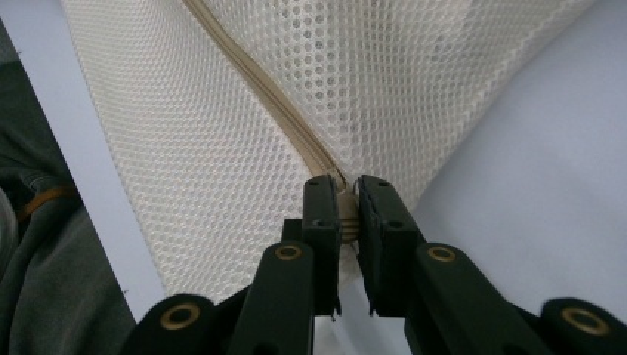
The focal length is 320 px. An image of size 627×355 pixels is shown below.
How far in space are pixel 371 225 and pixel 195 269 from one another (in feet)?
0.271

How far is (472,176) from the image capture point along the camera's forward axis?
16.1cm

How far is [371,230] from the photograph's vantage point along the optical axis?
81 mm

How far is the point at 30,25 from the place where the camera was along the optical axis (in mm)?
240

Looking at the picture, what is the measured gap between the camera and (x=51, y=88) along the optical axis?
21.8 centimetres

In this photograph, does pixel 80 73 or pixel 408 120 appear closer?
pixel 408 120

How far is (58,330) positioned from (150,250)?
0.614 ft

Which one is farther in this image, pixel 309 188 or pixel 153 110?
pixel 153 110

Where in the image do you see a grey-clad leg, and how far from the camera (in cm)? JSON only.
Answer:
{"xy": [45, 250], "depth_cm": 29.3}

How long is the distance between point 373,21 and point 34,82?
0.240 m

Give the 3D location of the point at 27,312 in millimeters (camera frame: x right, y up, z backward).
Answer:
(-235, -111, -263)

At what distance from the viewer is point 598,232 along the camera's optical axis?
146 millimetres

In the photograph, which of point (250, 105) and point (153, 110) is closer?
point (250, 105)

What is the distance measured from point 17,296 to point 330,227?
33.6cm

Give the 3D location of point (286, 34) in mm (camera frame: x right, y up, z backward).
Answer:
(-9, 48, -108)

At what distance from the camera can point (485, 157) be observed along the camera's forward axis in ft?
0.534

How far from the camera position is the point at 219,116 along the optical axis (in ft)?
0.509

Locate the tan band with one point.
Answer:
[259,82]

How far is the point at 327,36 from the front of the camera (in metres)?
0.102
